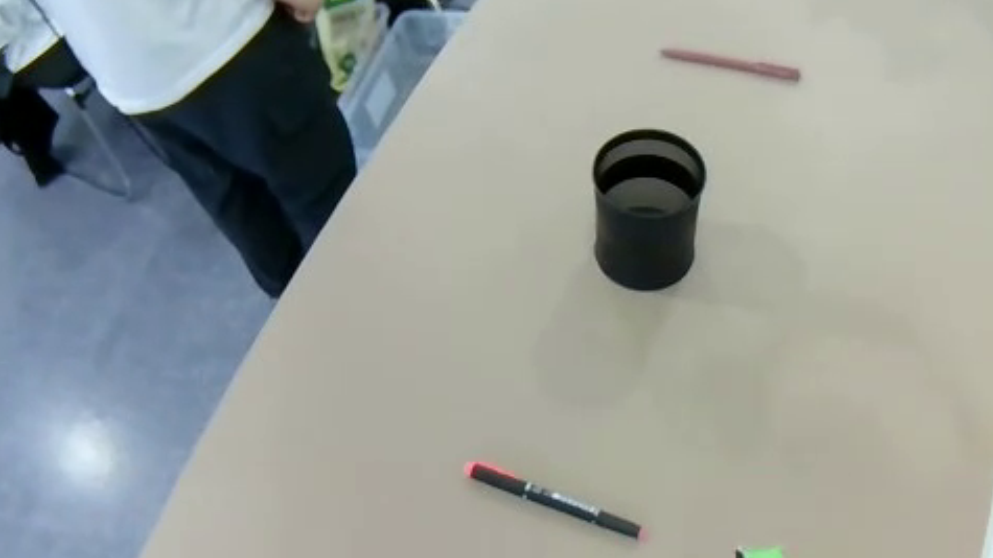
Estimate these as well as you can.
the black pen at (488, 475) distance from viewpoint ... 54.1 cm
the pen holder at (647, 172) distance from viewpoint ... 57.0 cm
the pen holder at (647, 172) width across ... 7.2 cm
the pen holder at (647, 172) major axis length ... 12.5 cm
